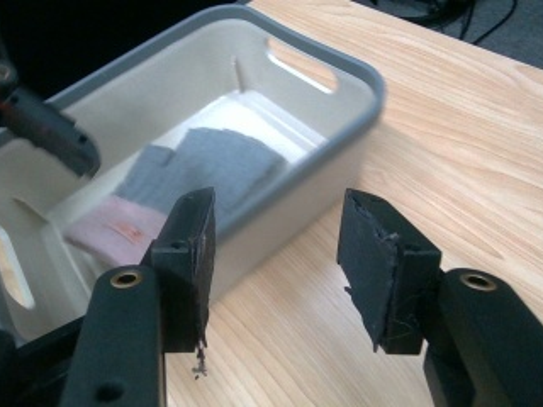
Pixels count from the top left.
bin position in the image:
(x=324, y=58)
